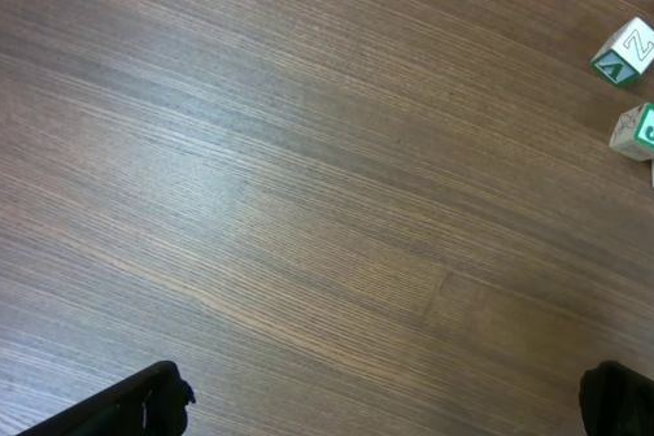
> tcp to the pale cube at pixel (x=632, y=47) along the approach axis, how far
about 26.3 cm
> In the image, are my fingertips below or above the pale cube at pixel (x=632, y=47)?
below
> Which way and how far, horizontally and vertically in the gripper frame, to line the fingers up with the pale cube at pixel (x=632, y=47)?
right by 17.7 cm / up by 6.1 cm
